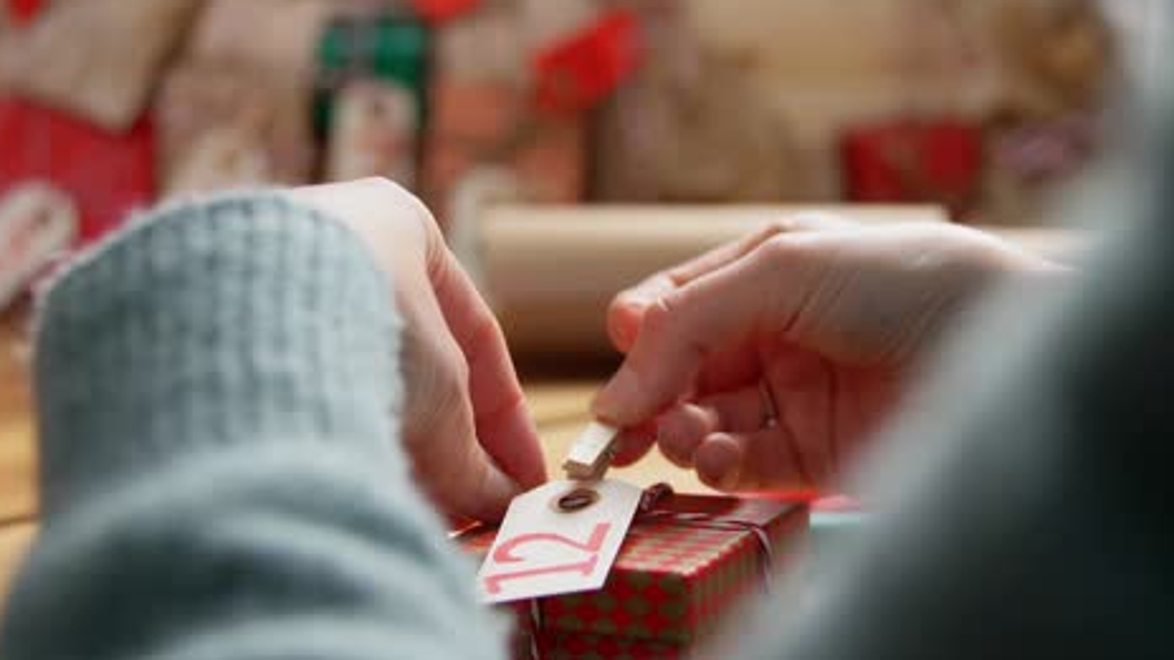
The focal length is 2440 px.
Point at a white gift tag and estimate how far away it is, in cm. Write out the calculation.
Position in the image: (557, 539)
Edge pixels: (479, 590), (638, 489)
Span in the image = sqrt((638 - 479)^2 + (590 - 489)^2) = 188 px
Real span: about 6.5 cm
Distance from the camera = focal length * real span / span in the image = 2440 * 6.5 / 188 = 84.4 cm
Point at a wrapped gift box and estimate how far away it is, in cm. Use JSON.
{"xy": [54, 160], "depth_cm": 155.7}
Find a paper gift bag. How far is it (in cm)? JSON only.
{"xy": [110, 16], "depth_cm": 155.9}
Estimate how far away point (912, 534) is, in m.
0.582
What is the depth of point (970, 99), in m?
1.702
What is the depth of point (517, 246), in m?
1.367
